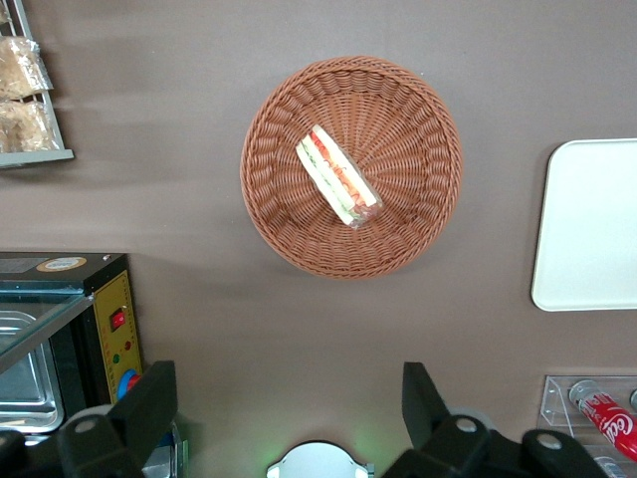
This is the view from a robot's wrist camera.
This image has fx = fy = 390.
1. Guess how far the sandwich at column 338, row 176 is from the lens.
18.6 in
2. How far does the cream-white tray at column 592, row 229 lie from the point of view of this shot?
23.0 in
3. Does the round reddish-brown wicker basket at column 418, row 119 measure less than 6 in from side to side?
no
